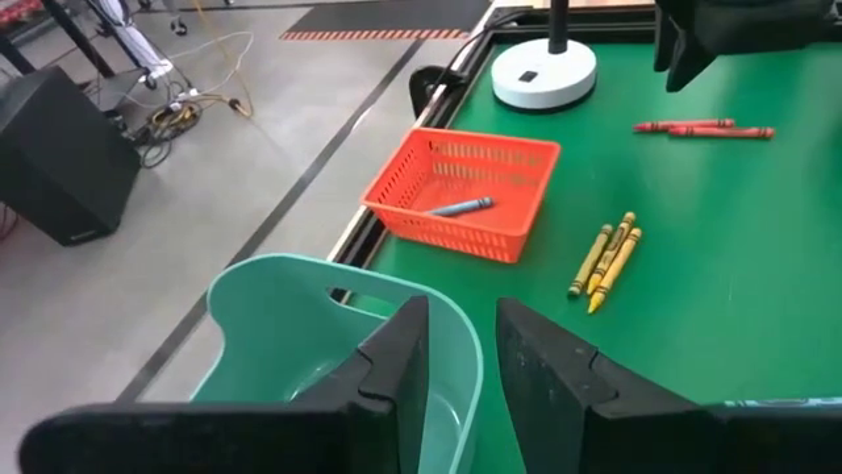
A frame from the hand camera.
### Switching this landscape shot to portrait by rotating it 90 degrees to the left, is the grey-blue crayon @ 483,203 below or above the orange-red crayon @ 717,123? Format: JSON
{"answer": "below"}

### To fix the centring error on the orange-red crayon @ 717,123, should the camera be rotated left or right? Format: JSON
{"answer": "right"}

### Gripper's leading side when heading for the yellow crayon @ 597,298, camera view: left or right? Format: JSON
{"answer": "right"}

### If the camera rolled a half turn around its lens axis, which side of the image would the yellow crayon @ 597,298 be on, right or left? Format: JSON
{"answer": "left"}

